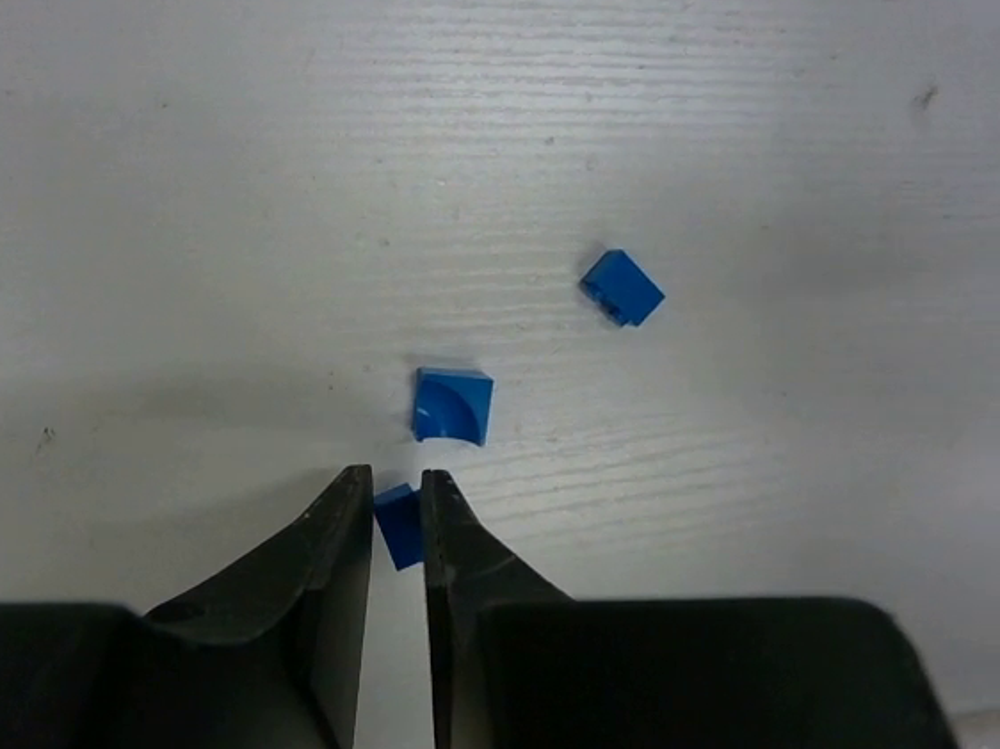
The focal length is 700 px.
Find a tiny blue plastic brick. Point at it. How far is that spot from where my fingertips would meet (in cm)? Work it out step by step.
Where the fingertips would meet: pixel (407, 482), depth ≈ 14.9 cm
Tiny blue plastic brick: pixel (618, 285), depth ≈ 15.8 cm
Forward = object depth - fingertip depth = 15.8 - 14.9 = 0.9 cm
Right of the fingertips ≈ 4.8 cm
Down from the fingertips ≈ -4.4 cm
Straight-line distance = √(forward² + right² + down²) = √(0.9² + 4.8² + (-4.4)²) = 6.6 cm
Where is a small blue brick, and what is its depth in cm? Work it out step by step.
Position in the image: (452, 397)
Opposite edges: (415, 403), (490, 409)
Size in pixels = √((490 - 415)² + (409 - 403)²) = 75 px
Physical size ≈ 1.7 cm
Depth = focal length · physical size / size in pixels = 700 · 1.7 / 75 = 15.9 cm
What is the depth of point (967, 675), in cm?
20.5
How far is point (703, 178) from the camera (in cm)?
16.3
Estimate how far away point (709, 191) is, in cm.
16.4
